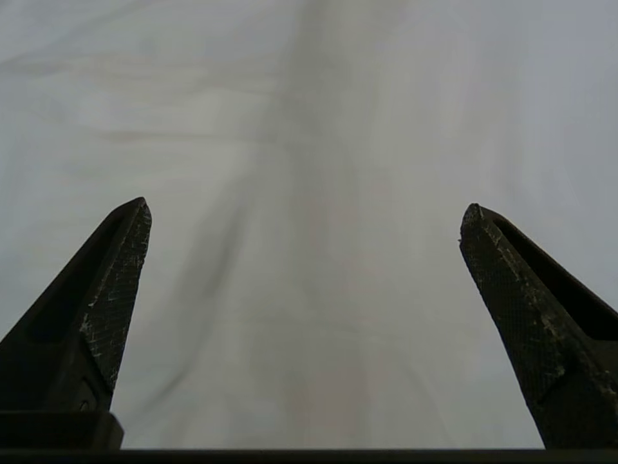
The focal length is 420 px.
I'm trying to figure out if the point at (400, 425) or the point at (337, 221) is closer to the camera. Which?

The point at (400, 425)

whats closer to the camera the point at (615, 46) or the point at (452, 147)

The point at (452, 147)

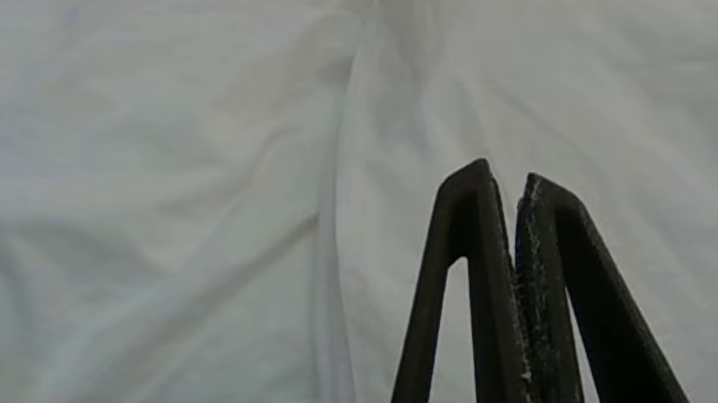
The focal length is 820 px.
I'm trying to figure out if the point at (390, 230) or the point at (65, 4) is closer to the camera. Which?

The point at (390, 230)

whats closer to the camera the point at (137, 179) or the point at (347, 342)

The point at (347, 342)

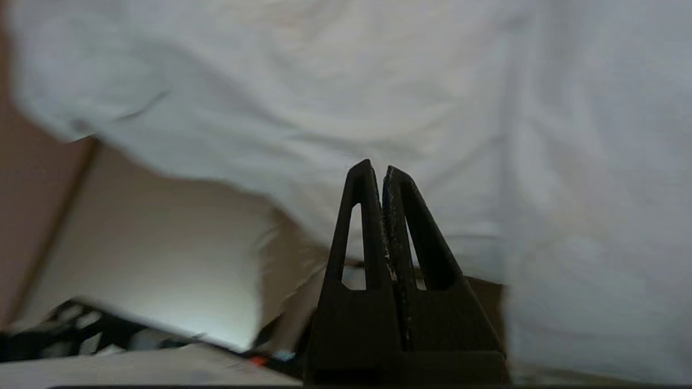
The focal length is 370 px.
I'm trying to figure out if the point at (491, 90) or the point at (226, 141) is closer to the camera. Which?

The point at (491, 90)

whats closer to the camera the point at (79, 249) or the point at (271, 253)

The point at (271, 253)

